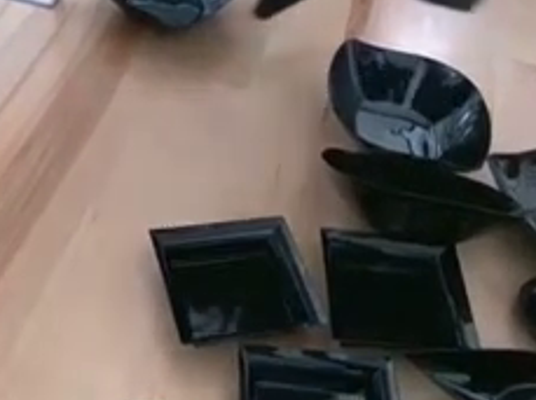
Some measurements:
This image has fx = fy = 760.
The true width of the square black plate at <396, 291> is 61 mm.
The physical width of the dark plate at <230, 265> comes out to 59 mm.
The straight-line distance between the dark plate at <230, 265> and the square black plate at <396, 291> is 73 mm.
